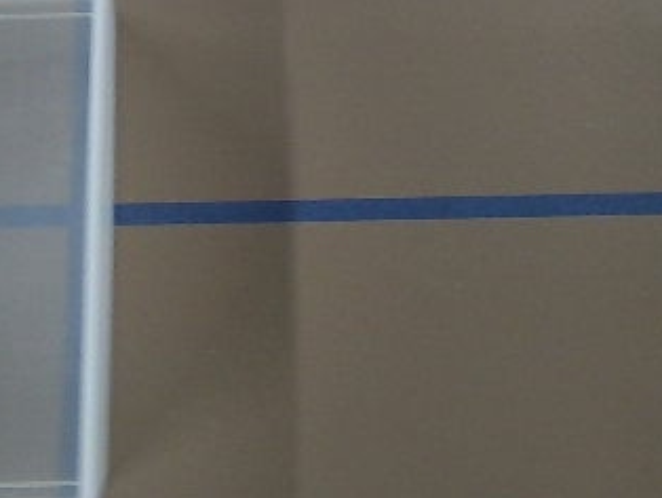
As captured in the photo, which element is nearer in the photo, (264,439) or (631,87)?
(264,439)

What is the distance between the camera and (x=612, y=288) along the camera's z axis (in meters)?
0.43

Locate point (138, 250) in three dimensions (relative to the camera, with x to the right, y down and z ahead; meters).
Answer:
(-0.081, 0.001, 0.408)

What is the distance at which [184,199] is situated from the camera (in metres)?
0.41

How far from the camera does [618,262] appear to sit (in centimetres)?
43.6

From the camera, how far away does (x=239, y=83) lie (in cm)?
41.9

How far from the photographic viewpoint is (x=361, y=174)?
1.390 feet

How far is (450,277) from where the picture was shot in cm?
42.5

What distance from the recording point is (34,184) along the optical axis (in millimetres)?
403

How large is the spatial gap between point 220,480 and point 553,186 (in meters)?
0.19

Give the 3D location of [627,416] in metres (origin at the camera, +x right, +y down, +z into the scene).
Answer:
(0.124, 0.070, 0.431)

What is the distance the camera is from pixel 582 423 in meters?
0.43

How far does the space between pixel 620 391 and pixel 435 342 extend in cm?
8.2

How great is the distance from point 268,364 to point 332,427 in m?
0.04

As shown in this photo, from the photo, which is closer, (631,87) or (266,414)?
(266,414)

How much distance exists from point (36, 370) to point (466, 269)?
0.18 meters

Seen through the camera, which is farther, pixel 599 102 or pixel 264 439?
pixel 599 102

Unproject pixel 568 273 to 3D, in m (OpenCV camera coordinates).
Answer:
(0.101, 0.010, 0.433)

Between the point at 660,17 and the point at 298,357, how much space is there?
22.2 cm

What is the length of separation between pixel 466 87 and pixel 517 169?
0.04 metres

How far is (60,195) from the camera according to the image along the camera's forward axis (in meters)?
0.40
